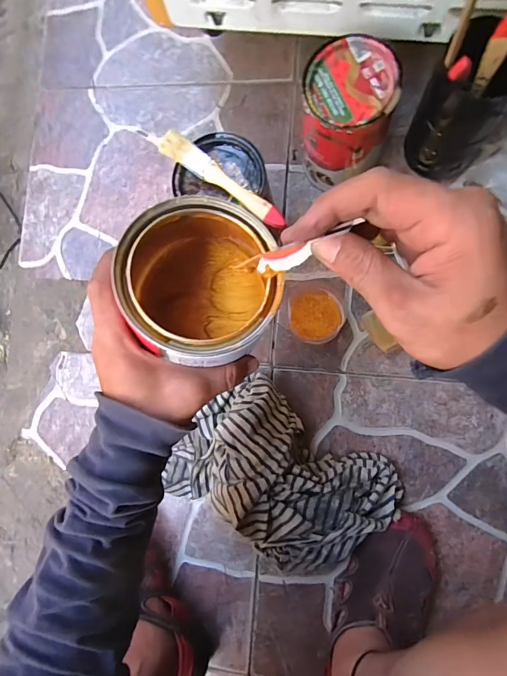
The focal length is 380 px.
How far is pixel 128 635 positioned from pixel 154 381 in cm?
17.8

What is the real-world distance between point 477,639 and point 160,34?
789 millimetres

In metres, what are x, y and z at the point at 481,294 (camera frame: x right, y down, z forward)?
(0.092, -0.018, 0.152)

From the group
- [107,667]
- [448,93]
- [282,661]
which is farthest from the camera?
[282,661]

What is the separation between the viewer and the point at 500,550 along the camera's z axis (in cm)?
45.6

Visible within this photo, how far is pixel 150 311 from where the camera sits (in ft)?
0.997

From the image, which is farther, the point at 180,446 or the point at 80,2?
the point at 80,2

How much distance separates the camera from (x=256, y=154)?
0.404 m

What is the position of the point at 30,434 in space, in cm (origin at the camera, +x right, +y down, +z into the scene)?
(-33.0, 14.4, 56.6)

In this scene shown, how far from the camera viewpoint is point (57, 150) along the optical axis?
0.609 meters

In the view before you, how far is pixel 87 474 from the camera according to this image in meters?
0.249

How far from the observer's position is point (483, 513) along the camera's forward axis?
46.1 centimetres

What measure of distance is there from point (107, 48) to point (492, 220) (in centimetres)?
69.8

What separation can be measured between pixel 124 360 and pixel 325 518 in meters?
0.303

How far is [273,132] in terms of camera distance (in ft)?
1.807

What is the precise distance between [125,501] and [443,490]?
404mm

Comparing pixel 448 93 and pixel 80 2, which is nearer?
pixel 448 93

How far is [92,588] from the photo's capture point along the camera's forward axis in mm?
240

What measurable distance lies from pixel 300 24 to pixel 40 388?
0.584 meters

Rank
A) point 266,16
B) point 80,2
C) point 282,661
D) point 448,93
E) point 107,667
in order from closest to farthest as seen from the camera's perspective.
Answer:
point 107,667
point 448,93
point 266,16
point 282,661
point 80,2

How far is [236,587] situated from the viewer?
0.496 m

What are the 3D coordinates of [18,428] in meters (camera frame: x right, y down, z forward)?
(-0.349, 0.136, 0.569)

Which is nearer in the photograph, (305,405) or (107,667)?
(107,667)
